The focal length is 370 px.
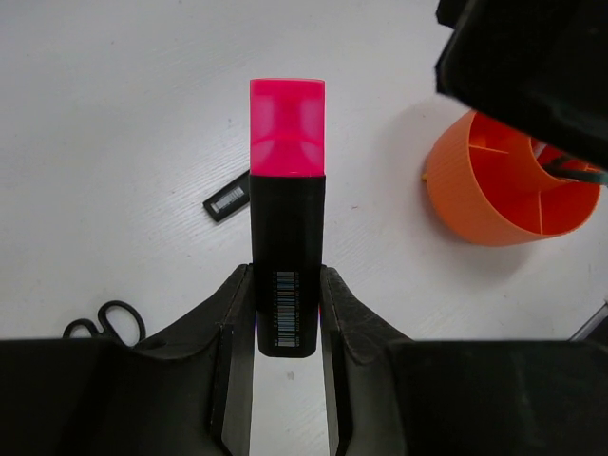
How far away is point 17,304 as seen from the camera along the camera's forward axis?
1.013ft

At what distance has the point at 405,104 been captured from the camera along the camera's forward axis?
17.04 inches

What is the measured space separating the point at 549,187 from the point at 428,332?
17.8 cm

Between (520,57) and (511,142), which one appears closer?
(520,57)

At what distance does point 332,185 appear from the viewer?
39.3cm

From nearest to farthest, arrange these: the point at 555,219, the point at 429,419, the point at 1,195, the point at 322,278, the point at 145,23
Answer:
1. the point at 429,419
2. the point at 322,278
3. the point at 1,195
4. the point at 555,219
5. the point at 145,23

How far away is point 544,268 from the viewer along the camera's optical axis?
43.4 centimetres

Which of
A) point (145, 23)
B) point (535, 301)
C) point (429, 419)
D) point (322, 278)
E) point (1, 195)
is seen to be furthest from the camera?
point (535, 301)

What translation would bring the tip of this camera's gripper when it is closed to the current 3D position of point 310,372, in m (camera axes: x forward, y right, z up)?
(0.202, 0.009, -0.116)

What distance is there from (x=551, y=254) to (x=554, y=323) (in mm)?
81

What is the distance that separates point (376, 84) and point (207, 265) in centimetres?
27.9

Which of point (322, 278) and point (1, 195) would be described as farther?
point (1, 195)

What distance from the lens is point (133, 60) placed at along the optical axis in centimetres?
37.0

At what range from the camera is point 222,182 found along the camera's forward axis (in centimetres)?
36.7

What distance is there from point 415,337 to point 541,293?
16.9 cm

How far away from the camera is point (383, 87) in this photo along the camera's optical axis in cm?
43.0

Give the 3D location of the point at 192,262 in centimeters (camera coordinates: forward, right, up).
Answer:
(34.7, -10.7, -2.7)

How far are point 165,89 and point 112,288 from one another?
0.658ft

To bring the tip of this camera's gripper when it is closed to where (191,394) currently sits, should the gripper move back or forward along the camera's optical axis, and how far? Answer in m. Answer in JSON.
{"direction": "back", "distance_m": 0.094}

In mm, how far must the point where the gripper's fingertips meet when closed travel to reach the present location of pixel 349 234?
243

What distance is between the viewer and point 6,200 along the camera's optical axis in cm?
32.2

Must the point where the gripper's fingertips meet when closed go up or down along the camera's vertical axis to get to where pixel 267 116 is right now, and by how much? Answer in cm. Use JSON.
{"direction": "up", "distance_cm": 5.5}

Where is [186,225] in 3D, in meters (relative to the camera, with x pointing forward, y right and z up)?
(0.352, -0.114, 0.007)

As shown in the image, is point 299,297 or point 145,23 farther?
point 145,23

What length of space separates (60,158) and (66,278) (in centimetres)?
11.1

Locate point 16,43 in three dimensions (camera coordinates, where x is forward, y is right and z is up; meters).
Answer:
(0.349, -0.274, 0.180)

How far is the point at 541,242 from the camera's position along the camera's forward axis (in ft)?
1.44
